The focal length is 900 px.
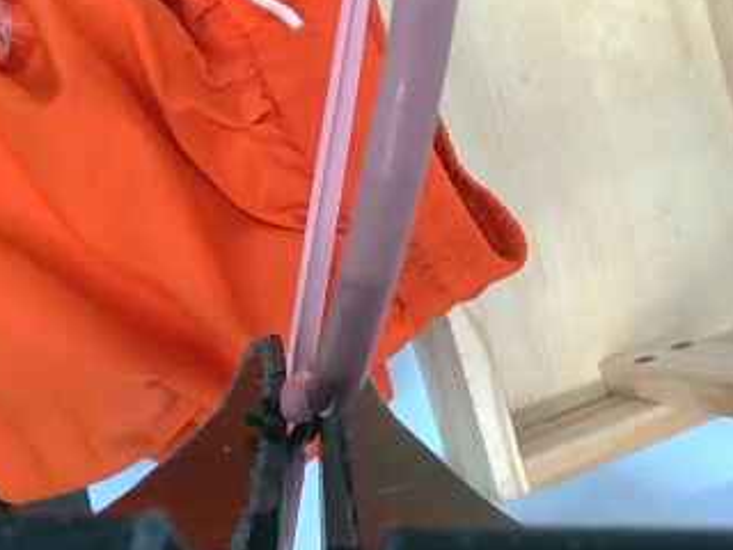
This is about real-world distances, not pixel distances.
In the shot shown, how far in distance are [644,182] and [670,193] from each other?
17mm

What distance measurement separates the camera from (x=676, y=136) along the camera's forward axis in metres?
0.499

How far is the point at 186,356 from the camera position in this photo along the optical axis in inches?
13.56

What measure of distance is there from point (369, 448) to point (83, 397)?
26.8 cm

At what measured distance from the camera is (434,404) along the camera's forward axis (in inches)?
17.67

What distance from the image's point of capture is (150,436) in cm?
36.2

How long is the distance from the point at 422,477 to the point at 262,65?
0.961 ft

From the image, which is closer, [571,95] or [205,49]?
[205,49]

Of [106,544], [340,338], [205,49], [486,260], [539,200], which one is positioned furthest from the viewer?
[539,200]

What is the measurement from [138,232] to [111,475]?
0.116m

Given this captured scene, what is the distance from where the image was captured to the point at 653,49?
0.495m

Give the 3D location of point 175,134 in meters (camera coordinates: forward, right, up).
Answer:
(0.344, -0.075, 0.055)

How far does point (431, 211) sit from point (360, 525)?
0.858 ft

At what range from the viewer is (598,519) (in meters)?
0.483

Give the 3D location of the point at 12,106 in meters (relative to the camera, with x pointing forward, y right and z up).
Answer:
(0.314, -0.128, 0.061)

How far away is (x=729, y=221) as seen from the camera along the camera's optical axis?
1.666 feet

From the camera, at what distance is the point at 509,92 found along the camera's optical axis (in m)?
0.468

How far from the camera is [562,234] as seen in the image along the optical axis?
1.563 ft

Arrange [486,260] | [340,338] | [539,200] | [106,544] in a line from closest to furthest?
[106,544] → [340,338] → [486,260] → [539,200]

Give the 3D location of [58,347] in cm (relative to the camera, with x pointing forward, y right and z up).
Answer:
(33.5, -11.7, -2.7)

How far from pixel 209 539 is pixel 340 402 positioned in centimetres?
4.0

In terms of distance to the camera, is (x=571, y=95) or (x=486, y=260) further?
(x=571, y=95)

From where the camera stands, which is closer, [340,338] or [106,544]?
[106,544]
